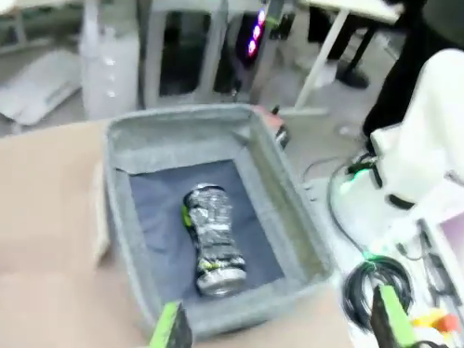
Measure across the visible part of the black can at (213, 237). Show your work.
Real span ~ 13.8 cm
Edges: (203, 184), (224, 295)
Span in pixels = sqrt((224 - 203)**2 + (295 - 184)**2) = 113 px
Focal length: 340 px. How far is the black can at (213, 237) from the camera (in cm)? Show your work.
Depth = focal length * real span / span in pixels = 340 * 13.8 / 113 = 41.5 cm
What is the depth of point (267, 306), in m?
0.327
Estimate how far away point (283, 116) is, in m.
1.973
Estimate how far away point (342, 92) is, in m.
2.318
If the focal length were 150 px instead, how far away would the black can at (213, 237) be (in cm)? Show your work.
Depth = focal length * real span / span in pixels = 150 * 13.8 / 113 = 18.3 cm
